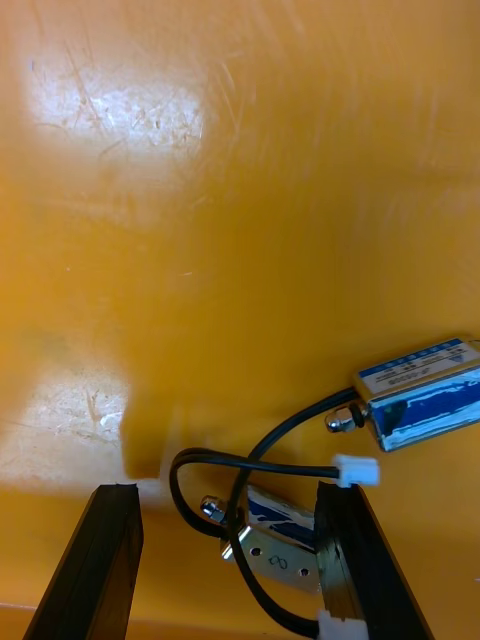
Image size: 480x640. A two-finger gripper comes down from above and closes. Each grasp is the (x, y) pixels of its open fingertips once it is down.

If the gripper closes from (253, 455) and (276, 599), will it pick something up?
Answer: Yes

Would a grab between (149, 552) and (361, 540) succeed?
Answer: Yes

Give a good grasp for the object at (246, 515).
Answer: [[160, 485], [354, 568]]

